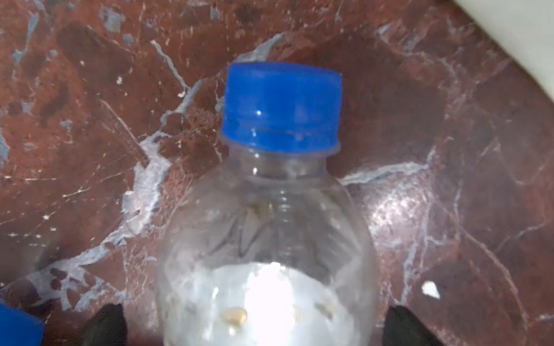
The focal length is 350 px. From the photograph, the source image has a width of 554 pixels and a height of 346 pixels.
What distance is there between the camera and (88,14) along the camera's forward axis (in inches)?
4.44

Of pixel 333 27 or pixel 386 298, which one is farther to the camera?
pixel 386 298

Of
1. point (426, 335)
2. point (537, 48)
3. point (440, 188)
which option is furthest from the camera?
point (440, 188)

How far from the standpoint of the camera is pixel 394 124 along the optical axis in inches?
4.88

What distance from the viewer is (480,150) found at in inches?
4.98

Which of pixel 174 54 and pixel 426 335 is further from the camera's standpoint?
pixel 174 54

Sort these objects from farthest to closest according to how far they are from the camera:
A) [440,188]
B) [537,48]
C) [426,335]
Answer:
1. [440,188]
2. [537,48]
3. [426,335]

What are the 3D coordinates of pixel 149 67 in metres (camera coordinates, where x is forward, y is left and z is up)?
(0.118, 0.046, 0.036)

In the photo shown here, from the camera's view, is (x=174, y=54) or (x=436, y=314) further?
(x=436, y=314)

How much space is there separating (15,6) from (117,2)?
3.9 cm

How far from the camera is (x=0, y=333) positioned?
4.75 inches

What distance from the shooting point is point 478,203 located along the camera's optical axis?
13.3cm

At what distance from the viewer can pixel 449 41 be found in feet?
0.377

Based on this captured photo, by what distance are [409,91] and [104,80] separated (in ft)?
0.357

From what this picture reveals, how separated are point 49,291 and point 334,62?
14.6 cm

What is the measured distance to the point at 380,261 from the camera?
14.1 centimetres

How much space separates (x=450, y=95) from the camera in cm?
12.0

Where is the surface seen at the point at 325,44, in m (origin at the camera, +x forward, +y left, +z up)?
(0.115, -0.016, 0.041)

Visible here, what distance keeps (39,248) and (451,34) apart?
174mm

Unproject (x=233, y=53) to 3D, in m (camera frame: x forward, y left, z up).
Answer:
(0.117, 0.016, 0.039)

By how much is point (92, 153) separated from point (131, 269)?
0.047 metres

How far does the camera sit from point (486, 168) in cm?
12.8

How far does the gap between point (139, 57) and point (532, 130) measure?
0.452 ft
